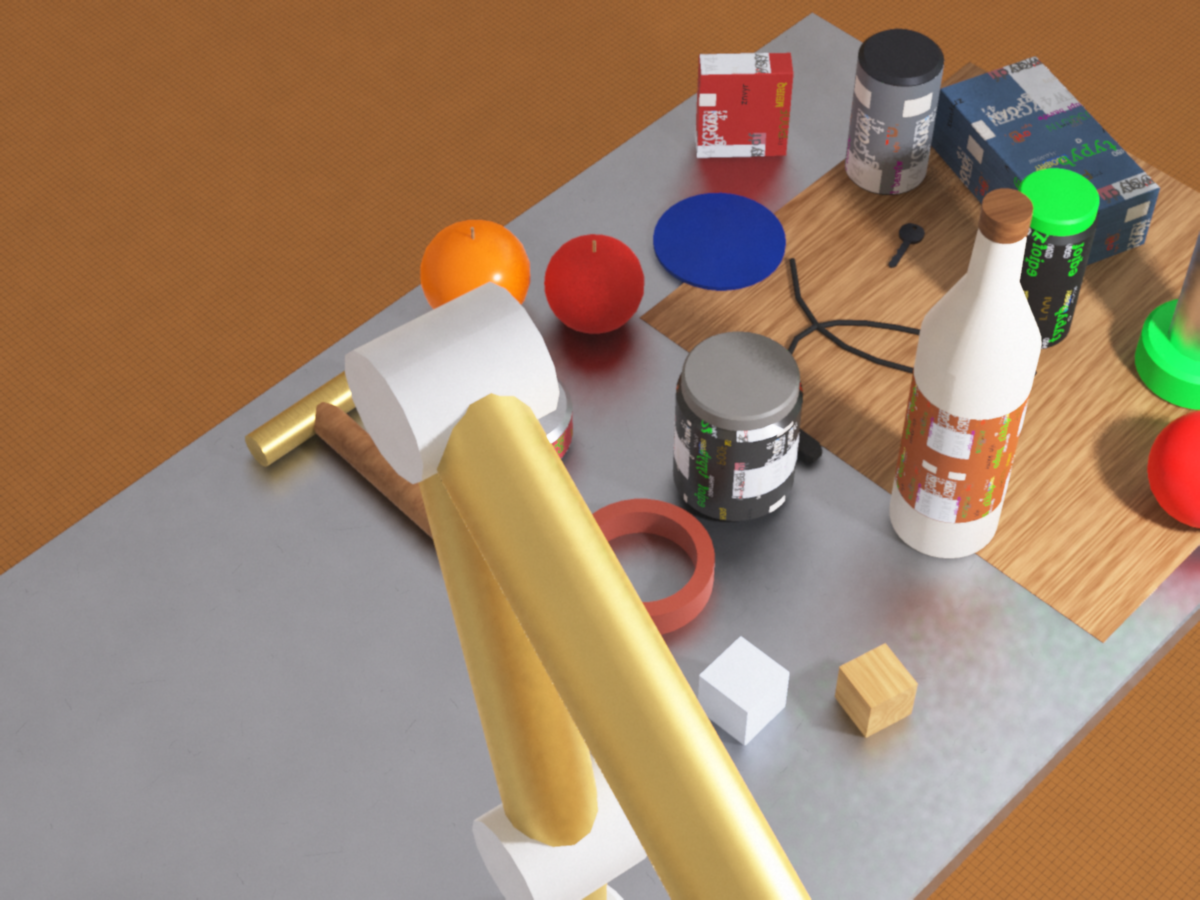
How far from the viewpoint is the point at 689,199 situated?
1646 millimetres

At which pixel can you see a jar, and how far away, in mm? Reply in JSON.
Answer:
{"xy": [737, 426], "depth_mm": 1367}

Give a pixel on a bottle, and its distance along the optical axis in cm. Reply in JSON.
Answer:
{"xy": [968, 393], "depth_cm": 129.3}

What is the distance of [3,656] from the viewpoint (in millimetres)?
1380

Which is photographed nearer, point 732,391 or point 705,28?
point 732,391

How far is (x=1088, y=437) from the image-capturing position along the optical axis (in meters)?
1.495

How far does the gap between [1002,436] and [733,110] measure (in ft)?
1.430

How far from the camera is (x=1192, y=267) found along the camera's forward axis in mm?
1449

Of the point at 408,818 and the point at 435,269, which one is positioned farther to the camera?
the point at 435,269

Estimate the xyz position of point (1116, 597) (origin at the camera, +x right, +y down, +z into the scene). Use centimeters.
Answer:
(35.3, 10.1, 140.6)

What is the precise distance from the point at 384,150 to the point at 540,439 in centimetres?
210.3

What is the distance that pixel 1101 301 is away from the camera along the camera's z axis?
5.183 ft

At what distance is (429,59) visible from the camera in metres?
3.063

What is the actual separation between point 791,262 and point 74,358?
1.374 metres

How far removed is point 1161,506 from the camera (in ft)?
4.712

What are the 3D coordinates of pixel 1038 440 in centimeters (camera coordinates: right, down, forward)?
(31.8, -0.7, 149.3)

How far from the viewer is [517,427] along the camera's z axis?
2.929 feet

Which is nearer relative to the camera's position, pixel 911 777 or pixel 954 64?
pixel 911 777

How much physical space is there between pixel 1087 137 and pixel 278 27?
178.0 cm
